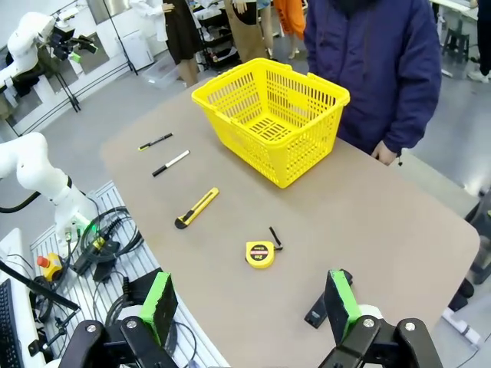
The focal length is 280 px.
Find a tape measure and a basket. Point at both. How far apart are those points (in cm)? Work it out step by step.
Tape measure: at (259, 252), depth ≈ 57.5 cm
Basket: at (275, 114), depth ≈ 86.2 cm
Offset across the image ≈ 38.0 cm
Depth offset = 86.2 − 57.5 = 28.7 cm
Distance = √(offset across the image² + depth offset²) = √(38.0² + 28.7²) = 47.6 cm
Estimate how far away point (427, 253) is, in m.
0.504
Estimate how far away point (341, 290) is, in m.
0.109
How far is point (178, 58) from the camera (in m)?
2.216
